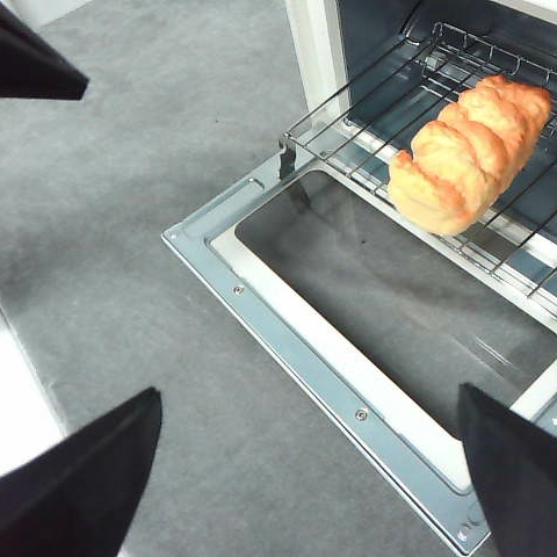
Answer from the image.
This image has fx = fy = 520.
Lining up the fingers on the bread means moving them 3.5 in to the right and 1.3 in up.
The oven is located 9.6 in from the end effector's fingertips.
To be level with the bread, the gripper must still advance 7.4 in.
